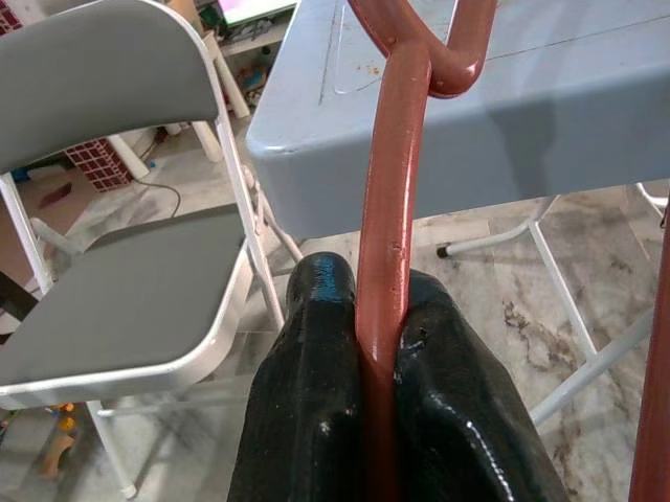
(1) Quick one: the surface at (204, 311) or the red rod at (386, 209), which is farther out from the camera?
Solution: surface at (204, 311)
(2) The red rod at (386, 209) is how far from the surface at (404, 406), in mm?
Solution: 32
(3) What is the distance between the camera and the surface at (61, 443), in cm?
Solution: 102.0
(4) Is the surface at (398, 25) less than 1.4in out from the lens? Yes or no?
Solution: no
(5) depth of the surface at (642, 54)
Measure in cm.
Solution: 13.1
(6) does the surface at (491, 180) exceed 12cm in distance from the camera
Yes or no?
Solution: yes
